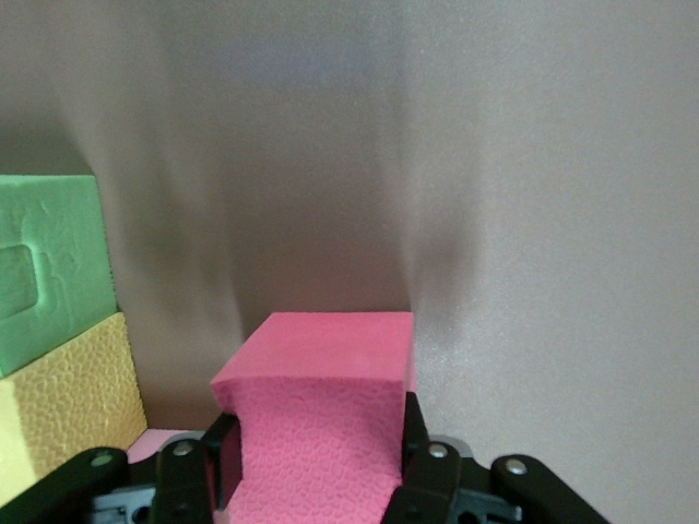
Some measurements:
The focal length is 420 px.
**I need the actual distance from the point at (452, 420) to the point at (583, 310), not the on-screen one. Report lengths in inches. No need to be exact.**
3 inches

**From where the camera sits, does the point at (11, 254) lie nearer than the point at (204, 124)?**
Yes

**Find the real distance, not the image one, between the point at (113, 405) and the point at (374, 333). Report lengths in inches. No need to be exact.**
5 inches

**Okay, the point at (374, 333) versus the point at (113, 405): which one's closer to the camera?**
The point at (374, 333)

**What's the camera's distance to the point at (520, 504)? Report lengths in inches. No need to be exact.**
4 inches

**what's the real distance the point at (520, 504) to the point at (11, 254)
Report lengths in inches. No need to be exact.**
6 inches

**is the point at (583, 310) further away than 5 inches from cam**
Yes

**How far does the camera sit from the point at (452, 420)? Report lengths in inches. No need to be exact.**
7 inches

